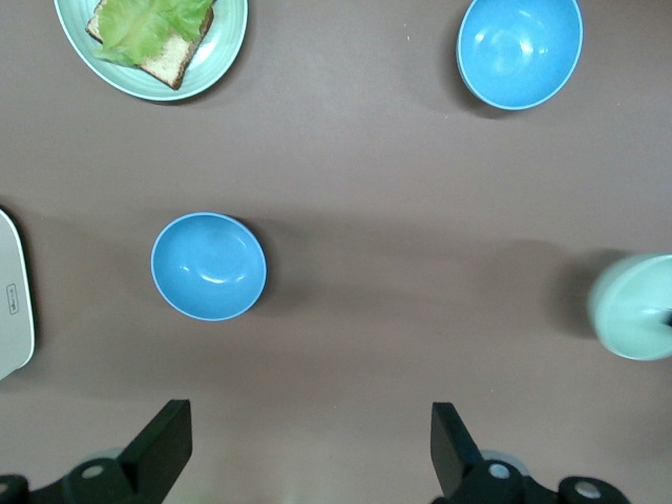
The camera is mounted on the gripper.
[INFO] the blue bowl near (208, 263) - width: 13.4 centimetres
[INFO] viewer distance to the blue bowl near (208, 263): 52.5 centimetres
